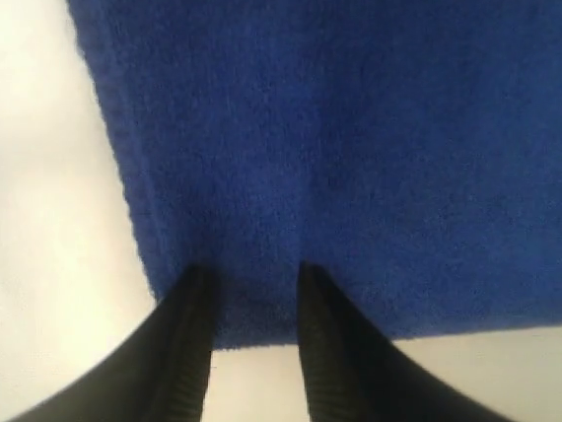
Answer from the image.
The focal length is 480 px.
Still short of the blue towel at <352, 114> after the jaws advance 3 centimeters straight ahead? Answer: no
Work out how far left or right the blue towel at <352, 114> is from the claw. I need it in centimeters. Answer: right by 2.4 centimeters
